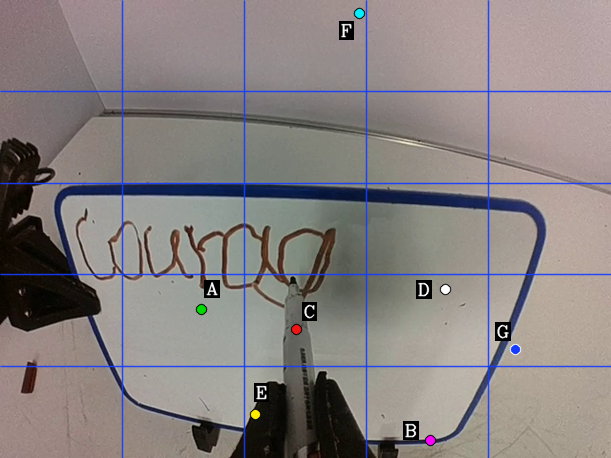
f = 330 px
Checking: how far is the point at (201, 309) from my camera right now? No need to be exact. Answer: 19 centimetres
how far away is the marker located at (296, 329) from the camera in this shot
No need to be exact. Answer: 12 centimetres
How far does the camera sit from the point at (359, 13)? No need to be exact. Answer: 37 centimetres
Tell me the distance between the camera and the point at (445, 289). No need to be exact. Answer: 16 centimetres
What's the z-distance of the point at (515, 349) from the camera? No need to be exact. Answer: 28 centimetres
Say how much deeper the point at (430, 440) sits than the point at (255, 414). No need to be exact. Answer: 15 centimetres
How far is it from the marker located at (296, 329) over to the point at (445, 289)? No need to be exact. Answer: 9 centimetres
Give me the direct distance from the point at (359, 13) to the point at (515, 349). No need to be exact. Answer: 45 centimetres
